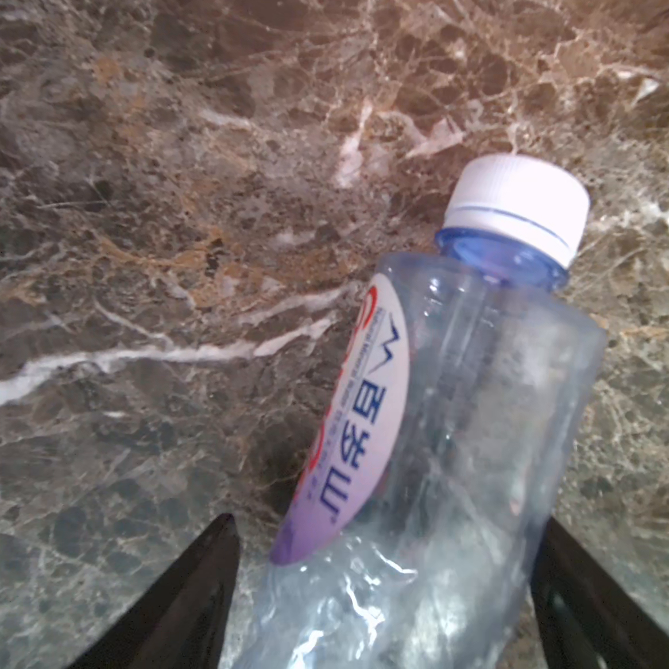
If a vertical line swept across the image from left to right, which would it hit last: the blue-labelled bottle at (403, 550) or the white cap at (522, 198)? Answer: The white cap
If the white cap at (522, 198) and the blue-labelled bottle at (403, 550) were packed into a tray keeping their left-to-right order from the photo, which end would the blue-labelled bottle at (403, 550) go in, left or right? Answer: Left
